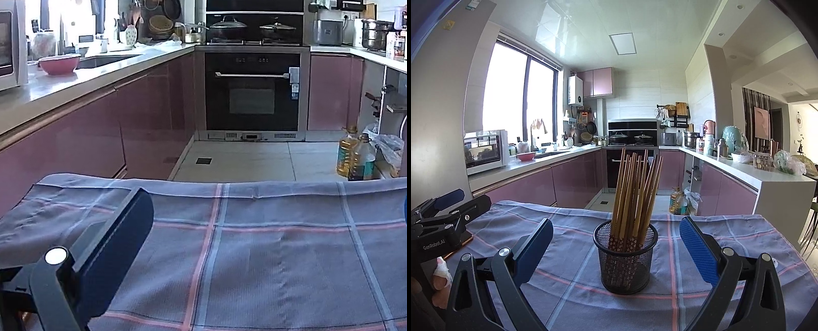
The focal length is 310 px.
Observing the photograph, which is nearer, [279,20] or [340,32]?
[340,32]

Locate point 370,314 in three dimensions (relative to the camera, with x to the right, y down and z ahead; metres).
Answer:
(0.136, 0.142, 0.229)

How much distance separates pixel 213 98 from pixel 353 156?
1.22 metres

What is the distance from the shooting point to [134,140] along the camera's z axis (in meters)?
1.35

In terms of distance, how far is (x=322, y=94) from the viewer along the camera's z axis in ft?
7.59

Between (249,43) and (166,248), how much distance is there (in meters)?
2.27

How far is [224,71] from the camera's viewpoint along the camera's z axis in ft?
7.81

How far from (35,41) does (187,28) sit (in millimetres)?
1688

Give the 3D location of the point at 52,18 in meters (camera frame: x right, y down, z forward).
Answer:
(-0.959, -0.795, 1.584)

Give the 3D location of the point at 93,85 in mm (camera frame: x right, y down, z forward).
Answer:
(-366, -239, 953)

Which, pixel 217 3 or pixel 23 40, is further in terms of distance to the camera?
pixel 217 3

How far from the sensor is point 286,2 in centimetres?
242.7

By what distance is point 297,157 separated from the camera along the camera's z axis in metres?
2.26

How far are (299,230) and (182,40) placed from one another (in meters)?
2.56

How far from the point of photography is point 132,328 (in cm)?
24.4

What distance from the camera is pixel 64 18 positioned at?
1.40 meters

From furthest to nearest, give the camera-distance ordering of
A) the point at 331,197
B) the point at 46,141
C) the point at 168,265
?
the point at 46,141 → the point at 331,197 → the point at 168,265

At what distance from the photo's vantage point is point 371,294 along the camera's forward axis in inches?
9.85

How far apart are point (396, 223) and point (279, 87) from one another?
2.17 metres

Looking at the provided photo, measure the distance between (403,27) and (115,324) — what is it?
214.2 cm

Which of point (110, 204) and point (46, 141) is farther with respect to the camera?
point (46, 141)

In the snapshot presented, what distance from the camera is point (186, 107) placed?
2.31 meters

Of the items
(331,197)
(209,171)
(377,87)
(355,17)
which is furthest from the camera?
(355,17)
